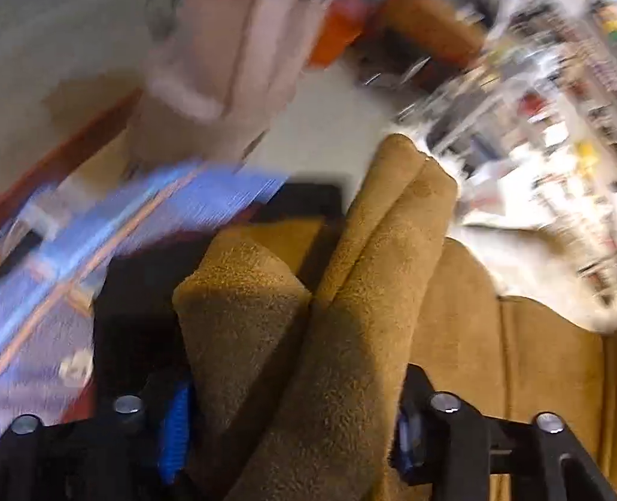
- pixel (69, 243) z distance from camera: 28.0 cm
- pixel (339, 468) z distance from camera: 7.0 cm
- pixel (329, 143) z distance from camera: 160.3 cm
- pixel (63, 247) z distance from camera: 27.4 cm
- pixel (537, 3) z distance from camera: 159.9 cm
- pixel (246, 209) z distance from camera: 38.5 cm
